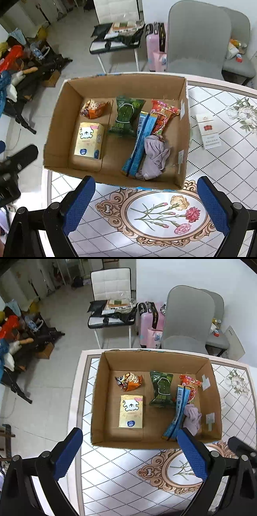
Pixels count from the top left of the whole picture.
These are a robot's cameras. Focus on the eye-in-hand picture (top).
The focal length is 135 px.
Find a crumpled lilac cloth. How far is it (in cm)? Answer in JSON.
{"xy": [155, 160], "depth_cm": 29.7}
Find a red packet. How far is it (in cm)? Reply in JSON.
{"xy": [163, 117], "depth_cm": 33.9}
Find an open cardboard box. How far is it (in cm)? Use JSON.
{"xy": [57, 136], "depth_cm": 31.6}
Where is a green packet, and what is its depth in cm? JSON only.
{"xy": [126, 117], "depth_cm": 33.8}
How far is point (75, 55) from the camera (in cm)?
145.7
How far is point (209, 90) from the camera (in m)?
0.392
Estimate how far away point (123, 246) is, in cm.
30.9
